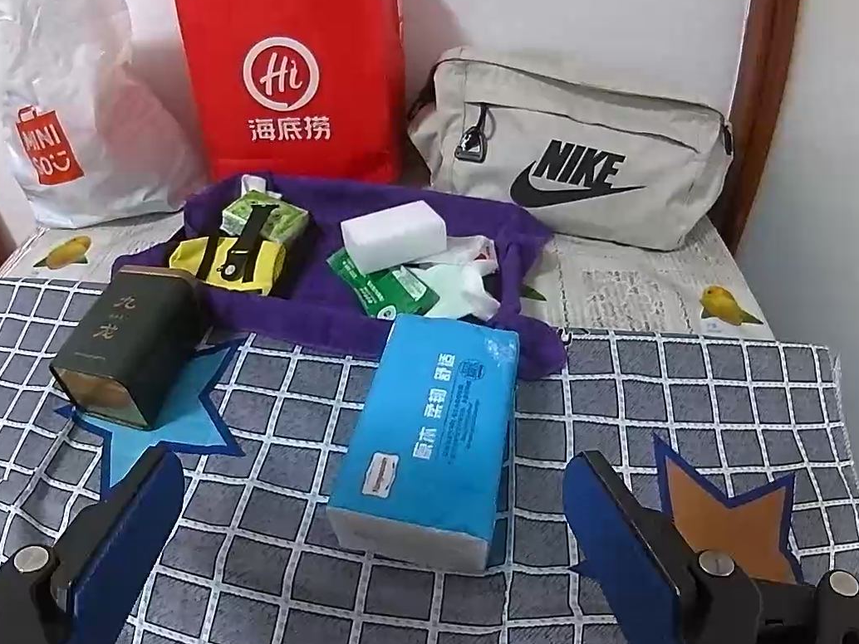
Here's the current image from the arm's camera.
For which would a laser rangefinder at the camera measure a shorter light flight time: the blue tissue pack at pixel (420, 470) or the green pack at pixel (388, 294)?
the blue tissue pack

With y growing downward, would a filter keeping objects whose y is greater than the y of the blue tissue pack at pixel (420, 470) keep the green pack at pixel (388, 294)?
no

